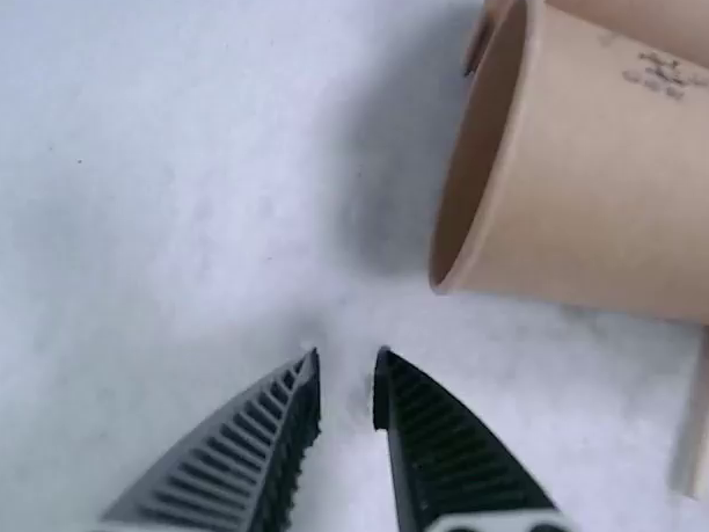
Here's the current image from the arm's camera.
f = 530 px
Q1. Depth to pixel [1, 297], please.
(A) 0.067 m (B) 0.097 m (C) 0.140 m (D) 0.047 m
A1. C

Q2. pixel [248, 400] vs pixel [61, 315], which is further away
(A) pixel [248, 400] (B) pixel [61, 315]
A2. B

Q3. If I'm looking through this camera, how far away is pixel [417, 508]?
(A) 0.086 m (B) 0.164 m
A3. A

Q4. What's the distance from my viewpoint to pixel [366, 51]?
(A) 0.359 m (B) 0.111 m (C) 0.243 m (D) 0.164 m
A4. D

